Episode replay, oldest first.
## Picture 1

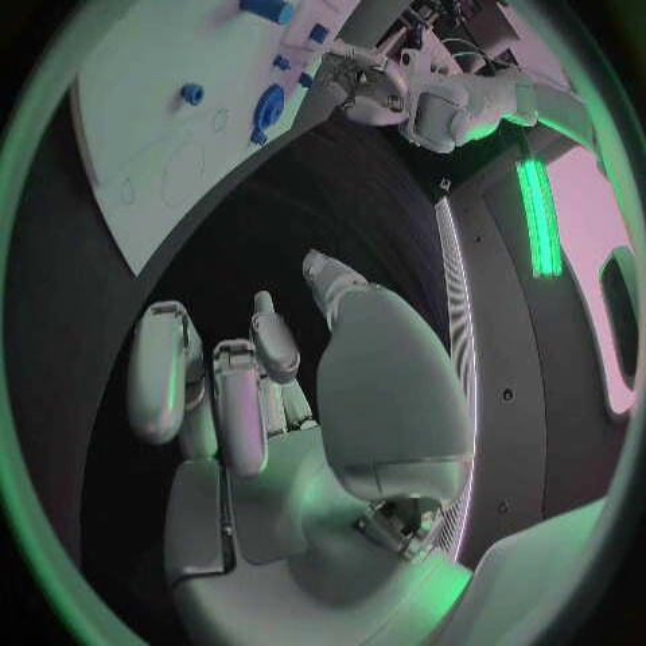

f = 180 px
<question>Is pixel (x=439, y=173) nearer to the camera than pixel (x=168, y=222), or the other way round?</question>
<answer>pixel (x=168, y=222)</answer>
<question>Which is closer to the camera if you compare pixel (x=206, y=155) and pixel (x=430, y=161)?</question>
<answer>pixel (x=206, y=155)</answer>
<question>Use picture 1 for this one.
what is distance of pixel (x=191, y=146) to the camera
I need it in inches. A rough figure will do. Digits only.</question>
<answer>5</answer>
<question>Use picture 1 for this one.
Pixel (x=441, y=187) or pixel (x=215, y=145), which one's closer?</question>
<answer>pixel (x=215, y=145)</answer>
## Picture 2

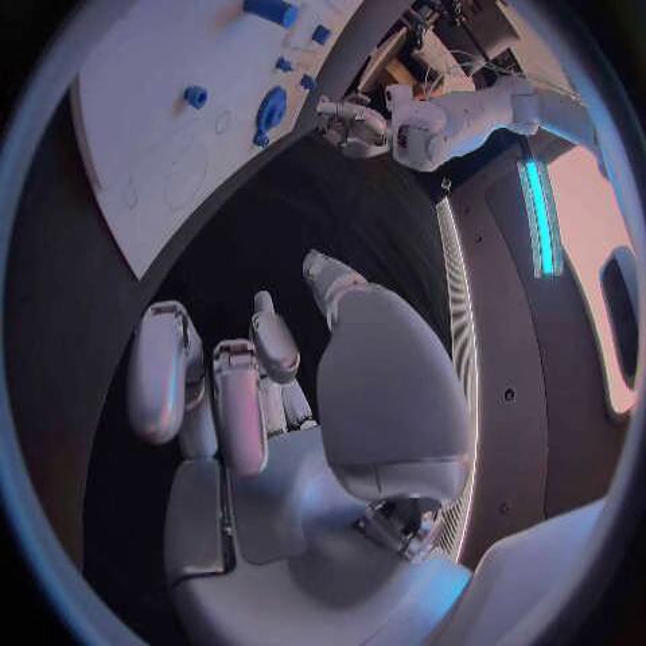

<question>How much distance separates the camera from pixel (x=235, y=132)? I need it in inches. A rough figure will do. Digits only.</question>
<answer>7</answer>
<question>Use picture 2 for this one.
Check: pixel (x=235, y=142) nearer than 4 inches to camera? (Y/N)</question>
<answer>N</answer>
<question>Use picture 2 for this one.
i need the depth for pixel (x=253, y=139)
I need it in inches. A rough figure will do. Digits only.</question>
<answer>8</answer>
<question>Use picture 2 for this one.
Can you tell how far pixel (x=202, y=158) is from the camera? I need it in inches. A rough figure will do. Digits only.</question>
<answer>6</answer>
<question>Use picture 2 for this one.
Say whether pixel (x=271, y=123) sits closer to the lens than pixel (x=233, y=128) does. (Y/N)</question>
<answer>N</answer>
